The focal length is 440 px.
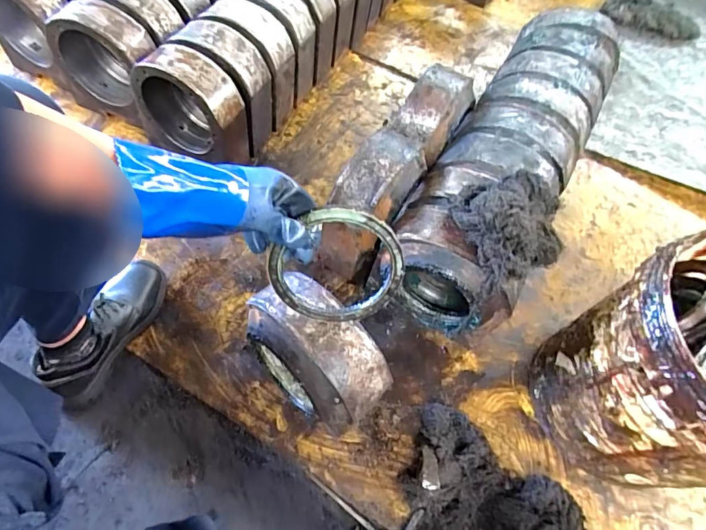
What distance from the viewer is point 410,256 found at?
69.7 centimetres

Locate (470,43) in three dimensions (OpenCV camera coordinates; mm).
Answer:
(347, -663, 1350)

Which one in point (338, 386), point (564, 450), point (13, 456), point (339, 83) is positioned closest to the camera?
point (13, 456)

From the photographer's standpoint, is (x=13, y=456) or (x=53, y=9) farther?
(x=53, y=9)

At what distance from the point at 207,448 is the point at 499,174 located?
25.99 inches

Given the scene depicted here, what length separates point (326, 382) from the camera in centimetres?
55.4

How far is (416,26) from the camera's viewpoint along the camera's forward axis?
1370 millimetres

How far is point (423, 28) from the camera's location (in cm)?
138.0

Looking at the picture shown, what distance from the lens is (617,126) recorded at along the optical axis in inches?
48.21

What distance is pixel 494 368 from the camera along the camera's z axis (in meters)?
0.847

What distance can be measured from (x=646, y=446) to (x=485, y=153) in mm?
495

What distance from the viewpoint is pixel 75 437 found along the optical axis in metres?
0.673

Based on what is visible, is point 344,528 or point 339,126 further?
point 339,126

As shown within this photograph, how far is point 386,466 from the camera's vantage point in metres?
0.727

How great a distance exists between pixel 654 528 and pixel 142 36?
1.277 meters

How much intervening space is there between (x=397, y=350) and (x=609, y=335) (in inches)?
13.65

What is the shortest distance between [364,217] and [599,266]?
28.14 inches

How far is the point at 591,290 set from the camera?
0.950 metres

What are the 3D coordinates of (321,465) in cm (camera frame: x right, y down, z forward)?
(-5.4, 32.6, 71.1)

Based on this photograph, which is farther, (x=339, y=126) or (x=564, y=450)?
(x=339, y=126)

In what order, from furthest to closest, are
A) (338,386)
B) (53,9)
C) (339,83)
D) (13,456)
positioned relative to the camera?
(339,83)
(53,9)
(338,386)
(13,456)

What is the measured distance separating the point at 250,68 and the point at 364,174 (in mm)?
362

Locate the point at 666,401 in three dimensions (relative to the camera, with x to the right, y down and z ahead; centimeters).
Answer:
(35.8, 15.7, 53.8)
